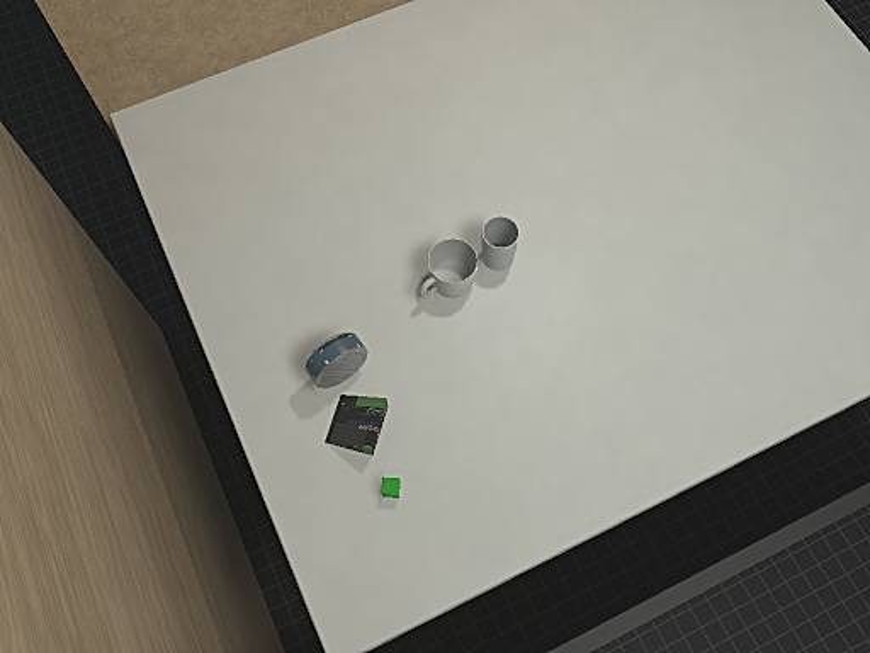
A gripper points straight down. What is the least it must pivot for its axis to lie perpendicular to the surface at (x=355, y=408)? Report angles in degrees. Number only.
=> 29
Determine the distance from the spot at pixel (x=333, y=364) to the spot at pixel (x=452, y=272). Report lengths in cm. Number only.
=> 24.8
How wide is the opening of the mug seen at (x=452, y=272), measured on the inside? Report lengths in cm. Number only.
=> 6.9
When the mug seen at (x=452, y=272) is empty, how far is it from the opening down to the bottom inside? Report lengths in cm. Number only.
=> 5.7
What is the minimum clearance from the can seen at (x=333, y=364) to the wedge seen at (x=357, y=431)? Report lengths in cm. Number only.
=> 1.4
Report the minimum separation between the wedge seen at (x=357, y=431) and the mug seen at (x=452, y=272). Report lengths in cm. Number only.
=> 16.1
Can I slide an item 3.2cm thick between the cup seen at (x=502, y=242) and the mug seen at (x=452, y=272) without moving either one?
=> Nope
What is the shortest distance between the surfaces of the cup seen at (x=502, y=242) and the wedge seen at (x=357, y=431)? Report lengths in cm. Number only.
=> 25.8
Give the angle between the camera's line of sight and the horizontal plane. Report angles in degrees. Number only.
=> 67
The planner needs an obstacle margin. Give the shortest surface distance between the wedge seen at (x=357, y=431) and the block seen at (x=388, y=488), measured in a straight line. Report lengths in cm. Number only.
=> 3.8
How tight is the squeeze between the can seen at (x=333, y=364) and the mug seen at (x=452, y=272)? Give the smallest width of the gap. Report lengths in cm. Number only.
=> 10.9
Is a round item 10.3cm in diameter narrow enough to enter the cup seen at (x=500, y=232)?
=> Nope
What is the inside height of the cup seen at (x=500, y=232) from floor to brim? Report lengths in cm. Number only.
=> 7.1
